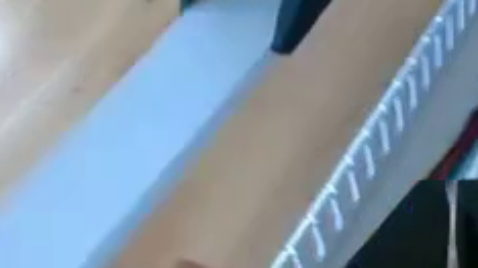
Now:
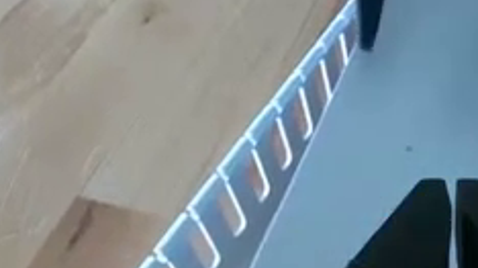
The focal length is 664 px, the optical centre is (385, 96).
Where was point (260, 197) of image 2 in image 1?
out of view
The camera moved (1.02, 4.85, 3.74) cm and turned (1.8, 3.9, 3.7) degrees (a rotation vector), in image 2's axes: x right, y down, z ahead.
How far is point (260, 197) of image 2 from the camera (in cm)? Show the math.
In image 1: out of view, so can't triangulate
Depth by eye ≈ 20.2 cm
